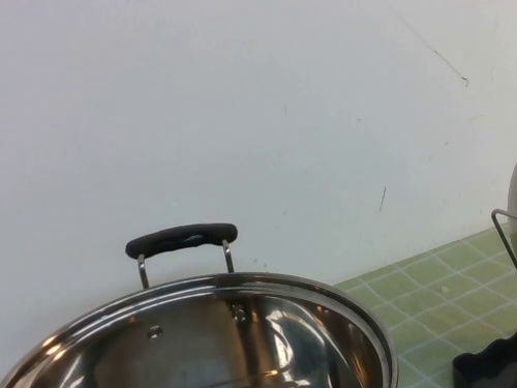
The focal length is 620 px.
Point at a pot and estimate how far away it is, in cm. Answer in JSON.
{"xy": [233, 383], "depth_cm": 48.2}
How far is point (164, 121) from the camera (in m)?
0.523
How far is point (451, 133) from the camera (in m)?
0.699
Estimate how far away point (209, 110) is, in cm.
54.0
